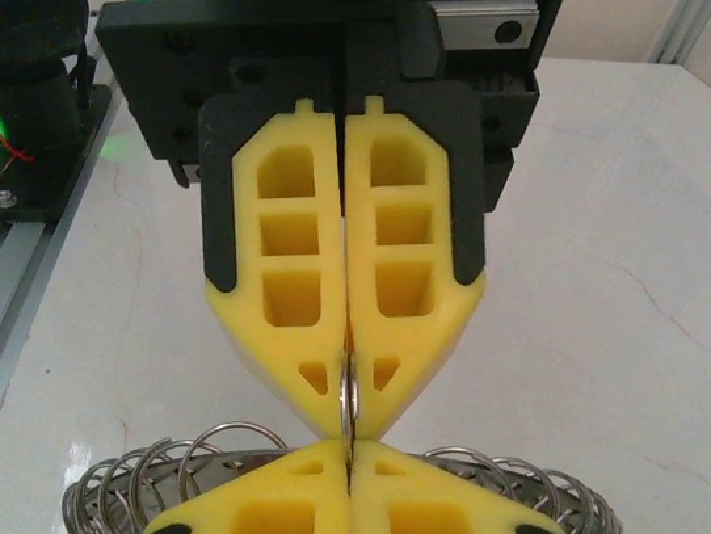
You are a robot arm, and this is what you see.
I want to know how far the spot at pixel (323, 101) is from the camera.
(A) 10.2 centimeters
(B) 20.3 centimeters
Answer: (A)
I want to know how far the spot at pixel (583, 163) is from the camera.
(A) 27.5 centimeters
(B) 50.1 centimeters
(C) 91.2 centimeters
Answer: (B)
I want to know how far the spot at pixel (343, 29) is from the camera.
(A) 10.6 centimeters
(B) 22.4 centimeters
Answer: (A)
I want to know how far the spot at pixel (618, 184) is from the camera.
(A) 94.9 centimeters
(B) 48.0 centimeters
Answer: (B)
